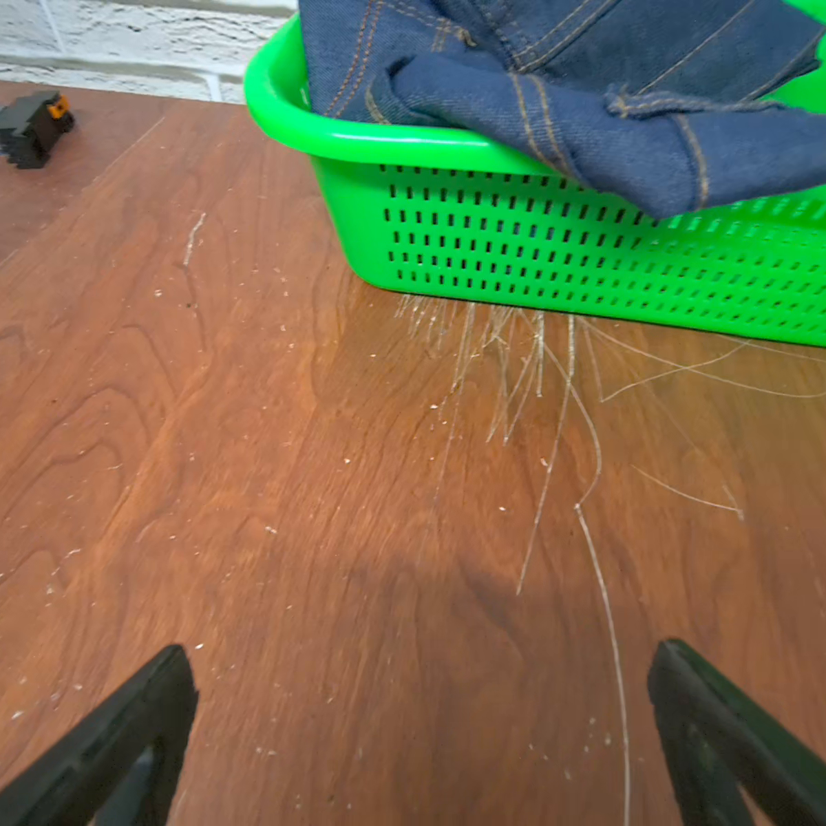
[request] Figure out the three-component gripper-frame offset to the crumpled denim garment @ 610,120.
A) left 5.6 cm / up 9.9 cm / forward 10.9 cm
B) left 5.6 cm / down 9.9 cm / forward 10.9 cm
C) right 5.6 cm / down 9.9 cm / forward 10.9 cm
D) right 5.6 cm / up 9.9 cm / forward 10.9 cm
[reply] D
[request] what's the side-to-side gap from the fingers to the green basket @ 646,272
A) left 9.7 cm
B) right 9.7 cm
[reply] B
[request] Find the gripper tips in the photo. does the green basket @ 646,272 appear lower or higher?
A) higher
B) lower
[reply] A
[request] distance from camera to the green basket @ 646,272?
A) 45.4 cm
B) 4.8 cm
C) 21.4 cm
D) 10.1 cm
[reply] C
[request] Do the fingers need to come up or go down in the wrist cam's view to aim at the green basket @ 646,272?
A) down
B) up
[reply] B
